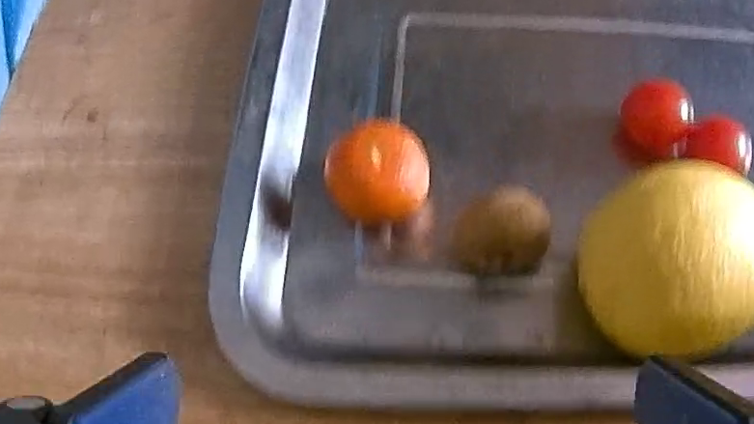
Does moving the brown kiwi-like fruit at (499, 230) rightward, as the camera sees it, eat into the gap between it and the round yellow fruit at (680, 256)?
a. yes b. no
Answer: a
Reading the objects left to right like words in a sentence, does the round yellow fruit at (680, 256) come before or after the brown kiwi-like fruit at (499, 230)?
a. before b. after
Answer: b
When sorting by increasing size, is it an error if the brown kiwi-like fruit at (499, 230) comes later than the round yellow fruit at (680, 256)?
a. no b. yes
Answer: b
